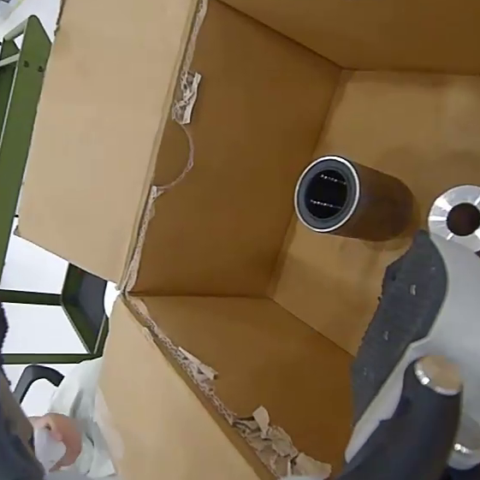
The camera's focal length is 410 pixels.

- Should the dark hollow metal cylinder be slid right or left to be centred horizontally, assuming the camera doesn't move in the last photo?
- left
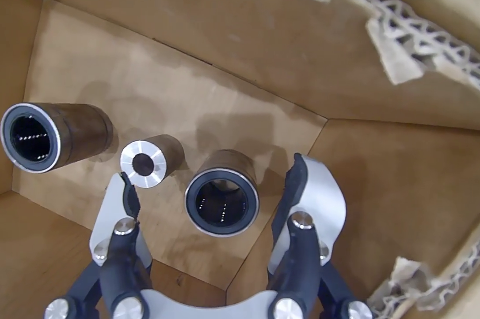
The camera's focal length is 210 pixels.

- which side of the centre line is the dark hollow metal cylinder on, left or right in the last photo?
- left
